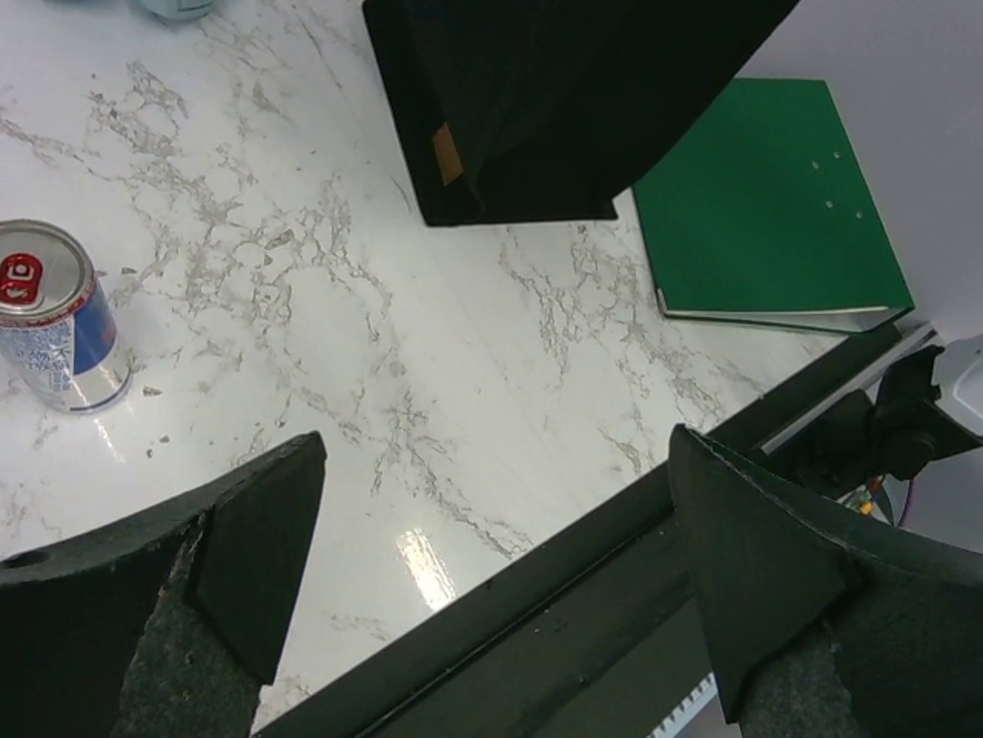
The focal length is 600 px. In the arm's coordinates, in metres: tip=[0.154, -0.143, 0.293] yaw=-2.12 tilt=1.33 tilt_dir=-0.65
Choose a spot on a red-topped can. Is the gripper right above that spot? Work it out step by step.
Red-topped can: at (59, 339)
Going straight down, the gripper lands at: (332, 571)
Gap right in the image: about -0.152 m
Gap up in the image: about 0.086 m
Image right, in the arm's axes = (cos(yaw), sin(yaw)) = (cos(-2.12), sin(-2.12)) = (-0.522, -0.853)
Image up, in the arm's axes = (-sin(yaw), cos(yaw)) = (0.853, -0.522)
Move = gap right * image right + gap up * image up = -0.152 * (-0.522, -0.853) + 0.086 * (0.853, -0.522) = (0.153, 0.085) m
Target = tip + move = (0.154, -0.143) + (0.153, 0.085) = (0.307, -0.058) m
Length of the move = sqrt(0.153^2 + 0.085^2) = 0.175 m
Lined up (within 0.02 m)? 0.175 >= 0.02, so no
